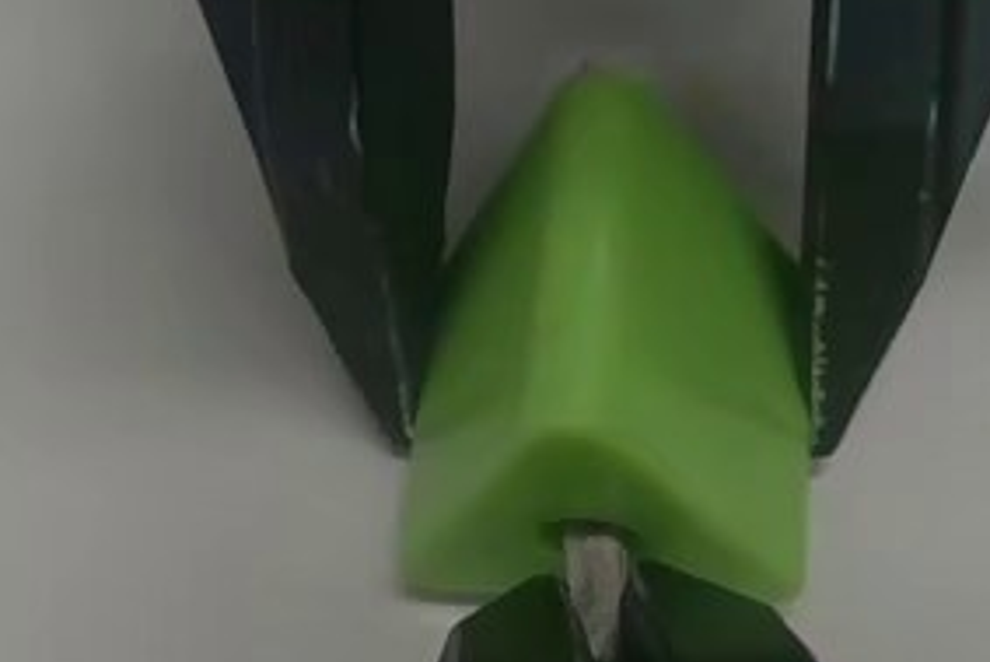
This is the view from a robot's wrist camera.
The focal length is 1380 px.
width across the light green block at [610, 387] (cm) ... 2.8
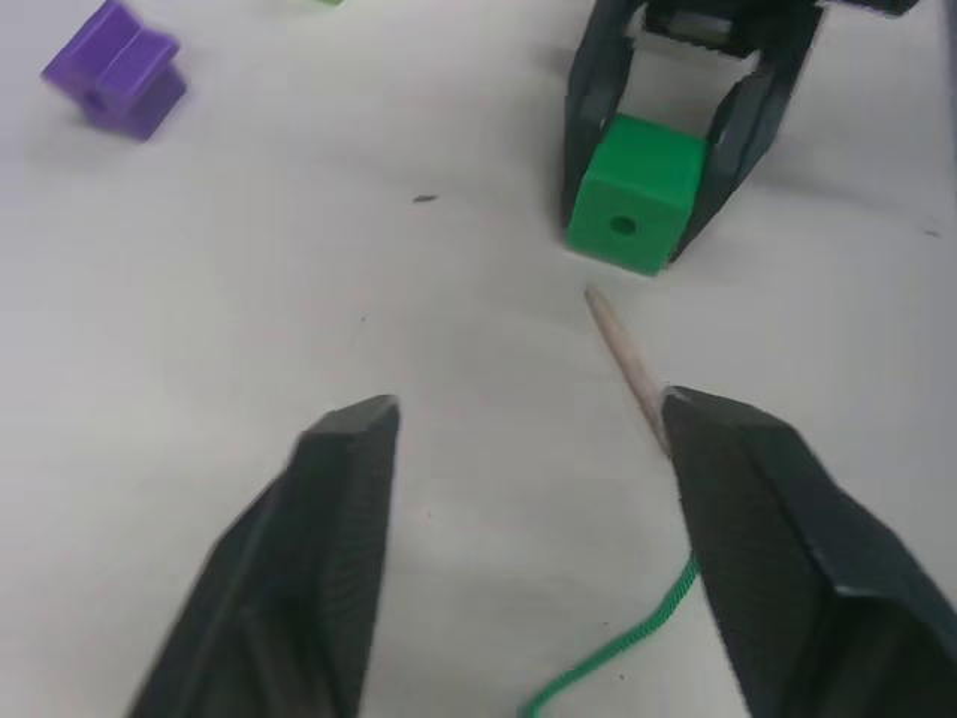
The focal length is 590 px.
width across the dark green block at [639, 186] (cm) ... 2.8
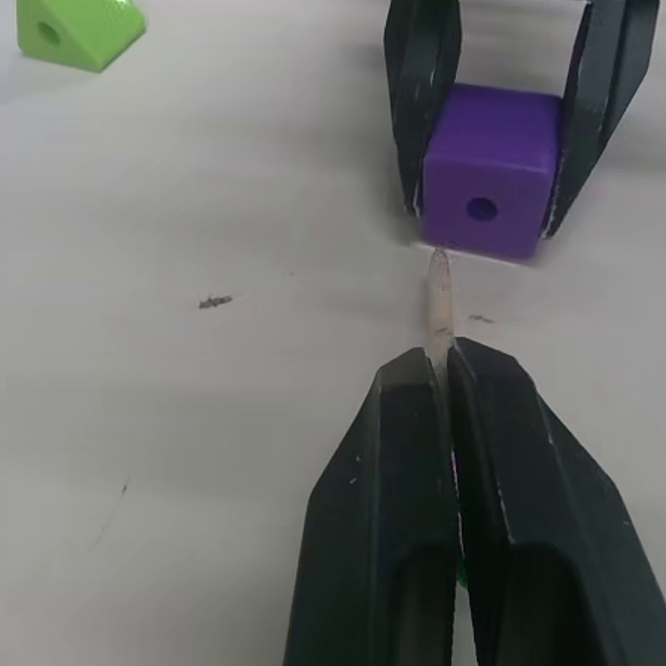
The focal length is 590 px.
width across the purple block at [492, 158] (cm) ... 2.8
